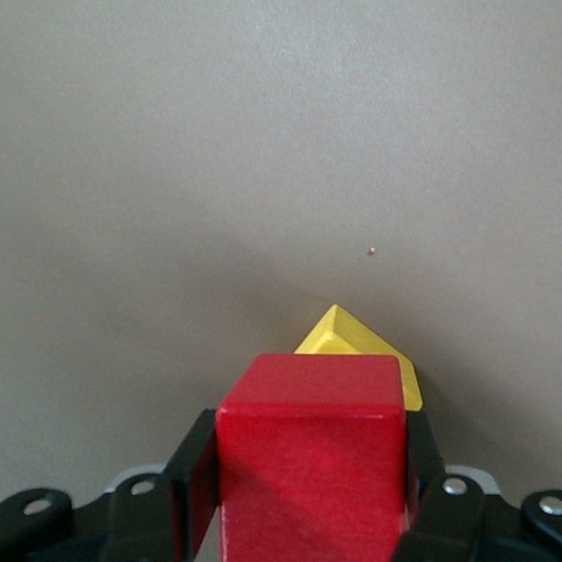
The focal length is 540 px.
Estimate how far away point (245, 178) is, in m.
0.250
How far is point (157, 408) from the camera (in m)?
0.264
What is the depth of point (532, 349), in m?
0.256
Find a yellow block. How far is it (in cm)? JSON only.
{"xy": [338, 335], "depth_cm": 22.0}
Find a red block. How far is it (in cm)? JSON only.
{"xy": [310, 424], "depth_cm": 13.4}
